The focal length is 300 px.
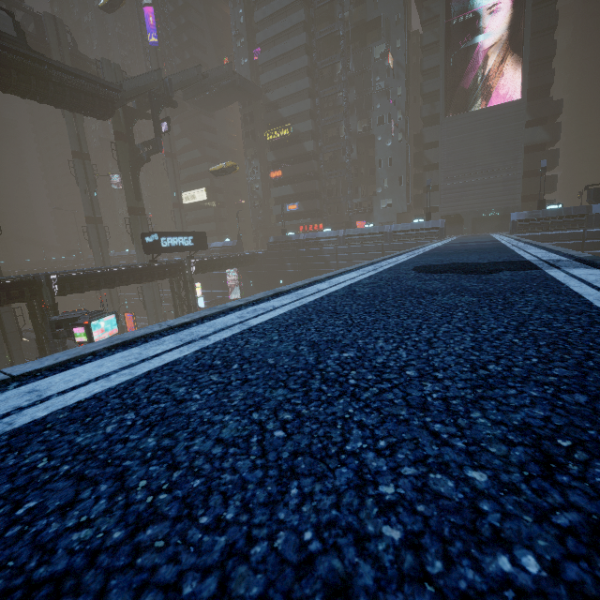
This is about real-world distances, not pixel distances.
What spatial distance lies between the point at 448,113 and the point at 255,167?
36924mm

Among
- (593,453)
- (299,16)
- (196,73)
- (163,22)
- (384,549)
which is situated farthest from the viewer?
(163,22)

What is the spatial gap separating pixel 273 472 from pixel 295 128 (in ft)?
182

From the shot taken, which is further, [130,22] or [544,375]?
[130,22]

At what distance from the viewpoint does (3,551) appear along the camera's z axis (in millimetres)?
810

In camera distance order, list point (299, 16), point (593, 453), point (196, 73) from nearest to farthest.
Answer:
point (593, 453) < point (196, 73) < point (299, 16)

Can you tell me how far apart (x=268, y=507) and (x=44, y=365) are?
2.23 meters

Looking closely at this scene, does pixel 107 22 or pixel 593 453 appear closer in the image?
pixel 593 453

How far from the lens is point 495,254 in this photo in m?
8.29

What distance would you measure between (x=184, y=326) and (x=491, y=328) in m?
2.84

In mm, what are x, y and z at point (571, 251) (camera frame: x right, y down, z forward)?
(6492, -1155, 7176)

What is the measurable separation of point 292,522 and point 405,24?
58.3m

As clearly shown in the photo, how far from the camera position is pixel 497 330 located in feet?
7.28

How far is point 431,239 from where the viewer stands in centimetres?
3347

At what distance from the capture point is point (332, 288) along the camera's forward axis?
479cm

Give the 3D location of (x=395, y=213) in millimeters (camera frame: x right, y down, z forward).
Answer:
(14710, -13405, 46375)

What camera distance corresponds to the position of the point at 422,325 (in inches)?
97.5

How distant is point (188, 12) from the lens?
57094 millimetres

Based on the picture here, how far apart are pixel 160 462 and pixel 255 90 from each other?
60.6 m

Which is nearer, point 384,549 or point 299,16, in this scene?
point 384,549

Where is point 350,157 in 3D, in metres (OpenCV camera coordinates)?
(7.76, -22.13, 46.44)

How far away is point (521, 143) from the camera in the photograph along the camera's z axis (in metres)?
36.1

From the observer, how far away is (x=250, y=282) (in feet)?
156
